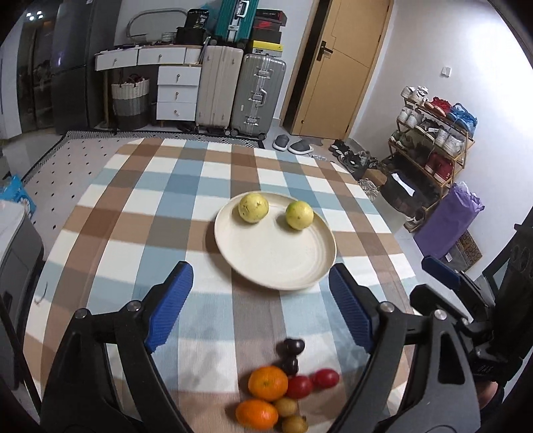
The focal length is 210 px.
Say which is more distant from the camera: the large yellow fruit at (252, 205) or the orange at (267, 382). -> The more distant is the large yellow fruit.
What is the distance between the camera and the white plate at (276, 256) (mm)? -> I'd estimate 310 millimetres.
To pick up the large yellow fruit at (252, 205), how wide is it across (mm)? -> About 47 millimetres.
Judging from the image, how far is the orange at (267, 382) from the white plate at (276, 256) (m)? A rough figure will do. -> Close to 0.19 metres.
